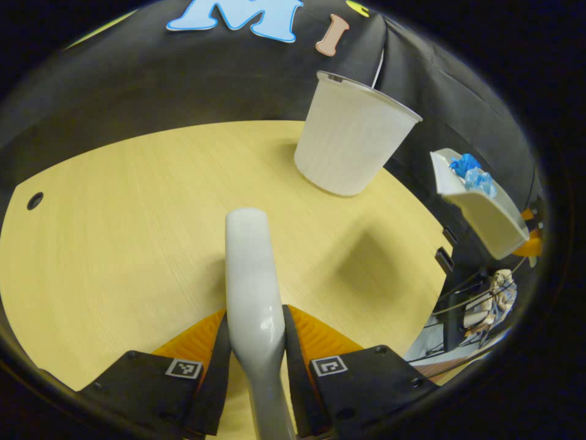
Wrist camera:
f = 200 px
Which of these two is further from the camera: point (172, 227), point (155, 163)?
point (155, 163)
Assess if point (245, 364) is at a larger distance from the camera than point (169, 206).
no
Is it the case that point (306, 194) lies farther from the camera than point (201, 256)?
yes
